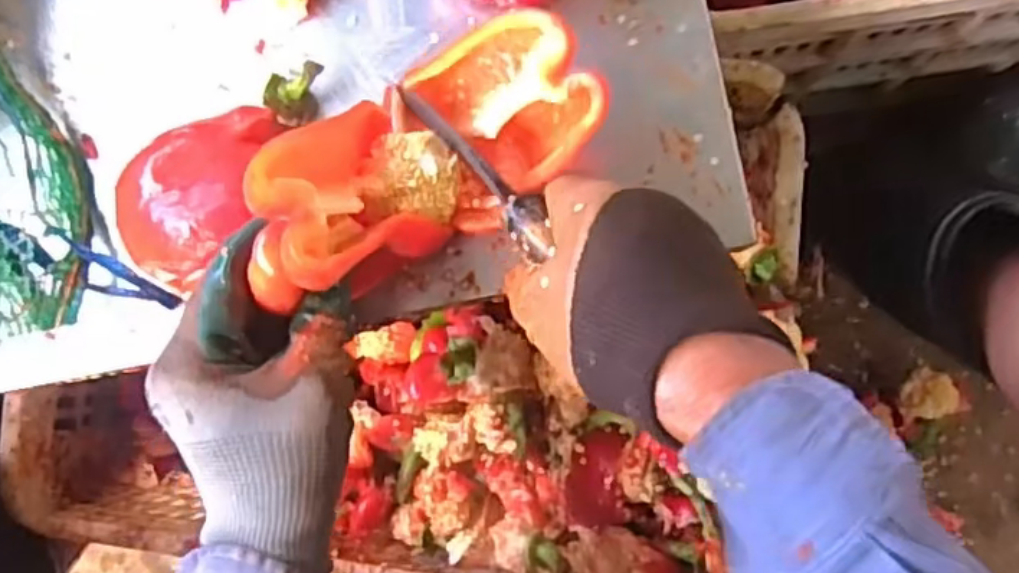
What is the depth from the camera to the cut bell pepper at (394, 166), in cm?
38.9
